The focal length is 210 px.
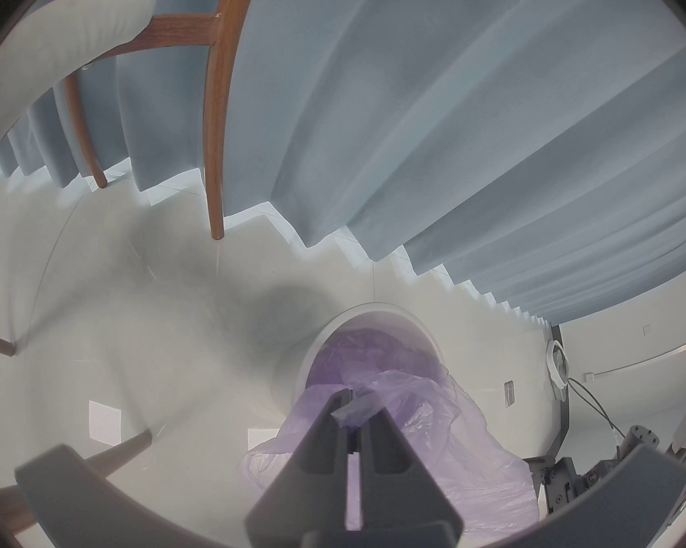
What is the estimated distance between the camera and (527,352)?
3.178ft

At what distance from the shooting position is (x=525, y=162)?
1.004 feet

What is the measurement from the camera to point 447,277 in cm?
75.0

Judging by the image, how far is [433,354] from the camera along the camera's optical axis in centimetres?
26.4

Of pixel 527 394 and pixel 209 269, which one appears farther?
pixel 527 394

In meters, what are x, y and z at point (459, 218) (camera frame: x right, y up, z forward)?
(0.279, 0.136, 0.458)

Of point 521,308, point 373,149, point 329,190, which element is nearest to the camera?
point 373,149

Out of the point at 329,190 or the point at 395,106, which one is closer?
the point at 395,106

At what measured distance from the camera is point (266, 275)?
0.44 m

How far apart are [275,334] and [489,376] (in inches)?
32.72

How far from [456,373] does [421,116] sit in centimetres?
69.7

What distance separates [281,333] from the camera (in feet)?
1.34

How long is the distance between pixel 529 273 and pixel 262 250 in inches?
35.79

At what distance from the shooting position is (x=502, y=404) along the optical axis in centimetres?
67.3

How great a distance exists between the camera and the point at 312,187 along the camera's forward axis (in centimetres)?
36.5

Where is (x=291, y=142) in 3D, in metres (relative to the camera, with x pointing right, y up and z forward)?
(-0.091, 0.230, 0.331)

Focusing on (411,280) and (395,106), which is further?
(411,280)

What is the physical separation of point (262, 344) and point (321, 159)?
351 mm

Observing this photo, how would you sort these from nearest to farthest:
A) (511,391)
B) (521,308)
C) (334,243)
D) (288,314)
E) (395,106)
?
(395,106) → (288,314) → (334,243) → (511,391) → (521,308)

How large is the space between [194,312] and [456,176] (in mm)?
527

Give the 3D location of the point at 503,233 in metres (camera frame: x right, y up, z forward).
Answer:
(0.366, 0.095, 0.406)

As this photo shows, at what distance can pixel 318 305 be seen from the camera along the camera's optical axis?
0.47 meters

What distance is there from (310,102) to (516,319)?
55.04 inches
